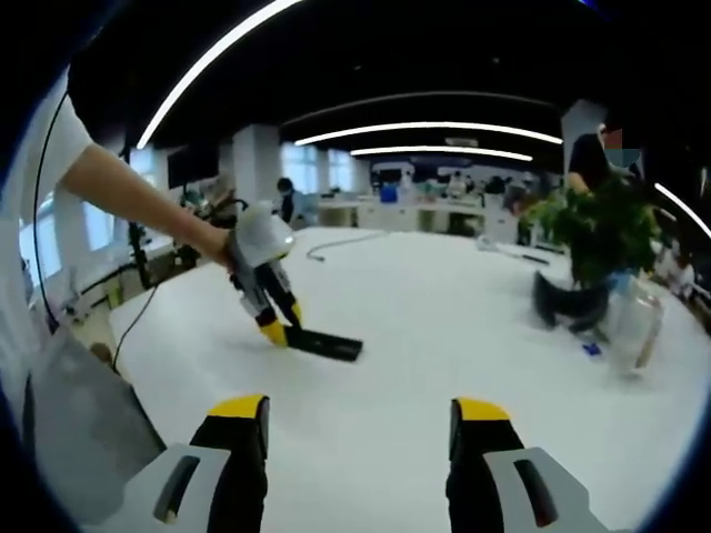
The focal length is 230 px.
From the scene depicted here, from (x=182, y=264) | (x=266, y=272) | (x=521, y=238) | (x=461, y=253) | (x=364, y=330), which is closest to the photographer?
(x=266, y=272)

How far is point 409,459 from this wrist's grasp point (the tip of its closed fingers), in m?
0.121

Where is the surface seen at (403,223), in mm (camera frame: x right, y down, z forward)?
(540, -713, 2595)

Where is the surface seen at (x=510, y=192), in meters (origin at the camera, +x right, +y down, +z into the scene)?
(1.977, -1.202, 2.381)

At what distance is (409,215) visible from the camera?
2.547 metres

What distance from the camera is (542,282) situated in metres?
0.351

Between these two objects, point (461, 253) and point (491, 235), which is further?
point (491, 235)

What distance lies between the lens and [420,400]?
239 millimetres

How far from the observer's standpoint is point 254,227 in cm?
25.9

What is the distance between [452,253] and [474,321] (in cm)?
44.0

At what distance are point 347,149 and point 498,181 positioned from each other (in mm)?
3421

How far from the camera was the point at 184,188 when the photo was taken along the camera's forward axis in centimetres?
136.4

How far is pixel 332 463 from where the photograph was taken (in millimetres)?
172

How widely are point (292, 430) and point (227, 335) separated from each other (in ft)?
0.778

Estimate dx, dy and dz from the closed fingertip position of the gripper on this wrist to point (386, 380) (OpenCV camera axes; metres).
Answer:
(0.025, 0.062, 0.146)

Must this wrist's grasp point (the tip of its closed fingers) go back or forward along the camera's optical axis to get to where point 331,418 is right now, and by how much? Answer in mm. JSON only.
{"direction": "forward", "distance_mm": 96}

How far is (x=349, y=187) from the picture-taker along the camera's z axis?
5.056m

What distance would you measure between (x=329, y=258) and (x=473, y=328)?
1.676ft

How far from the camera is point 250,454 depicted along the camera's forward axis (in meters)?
0.065

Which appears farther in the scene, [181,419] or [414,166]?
[414,166]

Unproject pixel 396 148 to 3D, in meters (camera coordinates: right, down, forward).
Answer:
(0.857, -3.005, 4.448)

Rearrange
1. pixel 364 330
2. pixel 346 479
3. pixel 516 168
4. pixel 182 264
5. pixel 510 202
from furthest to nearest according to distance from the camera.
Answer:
1. pixel 516 168
2. pixel 510 202
3. pixel 182 264
4. pixel 364 330
5. pixel 346 479

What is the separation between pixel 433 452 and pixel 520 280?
54.3cm

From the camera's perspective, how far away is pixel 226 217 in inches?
88.25

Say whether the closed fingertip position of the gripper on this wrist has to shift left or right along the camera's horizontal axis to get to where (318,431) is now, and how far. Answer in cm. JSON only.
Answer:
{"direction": "left", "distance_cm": 5.1}

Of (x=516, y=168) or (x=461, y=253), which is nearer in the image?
(x=461, y=253)

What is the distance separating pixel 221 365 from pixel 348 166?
5.389 meters
